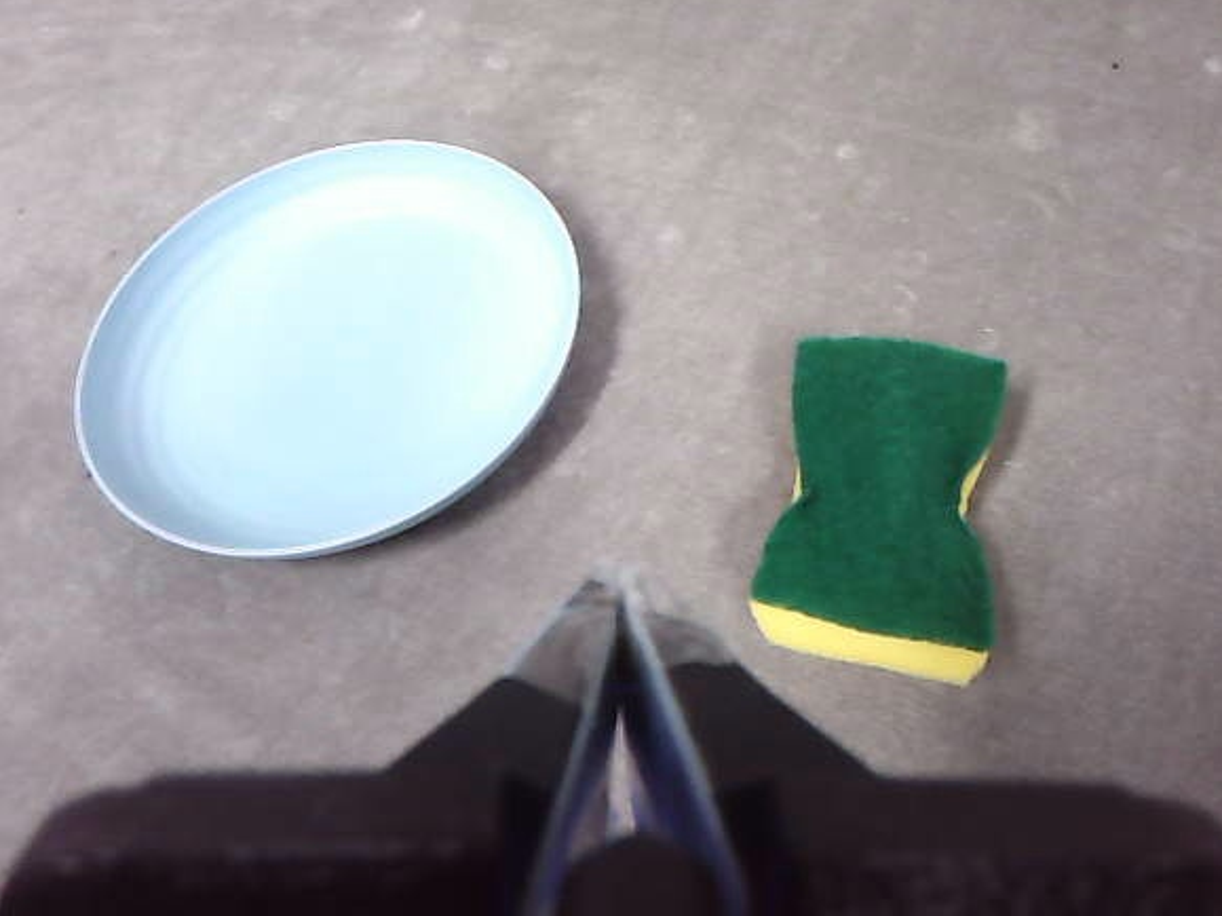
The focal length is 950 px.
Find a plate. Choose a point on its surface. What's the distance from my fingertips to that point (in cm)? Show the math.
Where the fingertips would meet: at (630, 635), depth: about 12.3 cm
Plate: at (330, 345), depth: about 38.9 cm
Ahead = object depth - fingertip depth = 38.9 - 12.3 = 26.6 cm
Right of the fingertips: about -12.0 cm
Down from the fingertips: about -5.5 cm
Total distance = sqrt(ahead^2 + right^2 + down^2) = sqrt(26.6^2 + (-12.0)^2 + (-5.5)^2) = 29.7 cm
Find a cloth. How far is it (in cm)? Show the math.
Pixel: (879, 499)
Edge pixels: (863, 663), (924, 342)
Size in pixels = sqrt((924 - 863)^2 + (663 - 342)^2) = 327 px
Real size: about 10.4 cm
Distance = focal length * real size / size in pixels = 950 * 10.4 / 327 = 30.2 cm
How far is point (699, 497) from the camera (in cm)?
33.4
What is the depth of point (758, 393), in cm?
35.3
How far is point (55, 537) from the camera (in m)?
0.365
